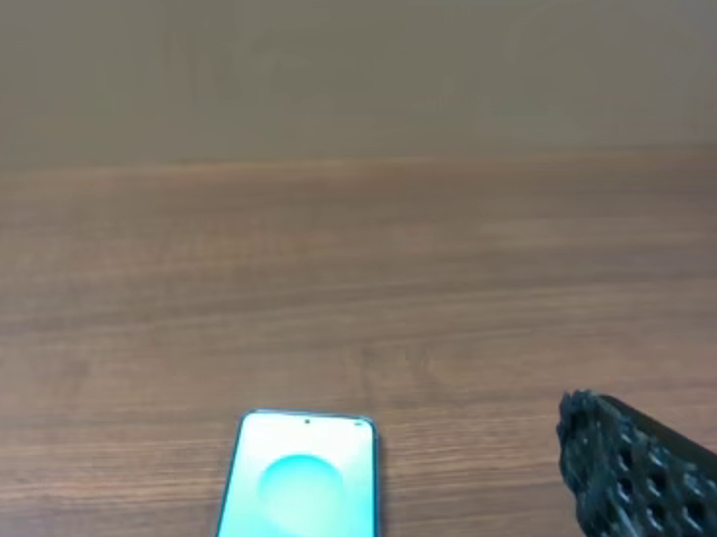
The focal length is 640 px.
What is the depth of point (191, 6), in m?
0.56
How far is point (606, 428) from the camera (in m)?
0.09
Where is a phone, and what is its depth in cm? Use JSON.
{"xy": [304, 473], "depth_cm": 30.0}
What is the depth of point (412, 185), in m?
0.58
